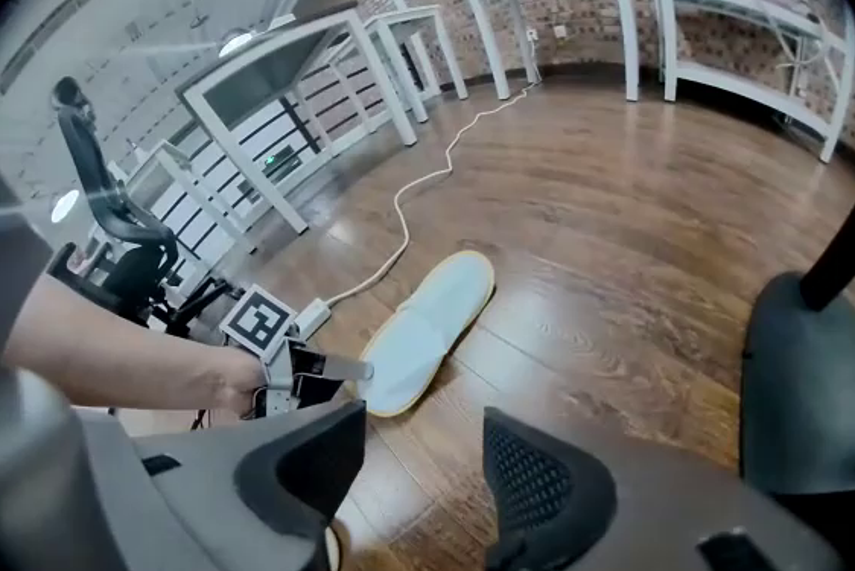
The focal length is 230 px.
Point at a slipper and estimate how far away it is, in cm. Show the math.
Location: (420, 329)
Edge pixels: (396, 311), (450, 350)
Span in pixels = √((450 − 396)² + (350 − 311)²) = 67 px
Real span ≈ 10.6 cm
Depth = focal length × real span ÷ span in pixels = 230 × 10.6 ÷ 67 = 36.4 cm
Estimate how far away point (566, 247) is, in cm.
39.2
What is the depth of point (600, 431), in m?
0.222
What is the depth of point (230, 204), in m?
1.398
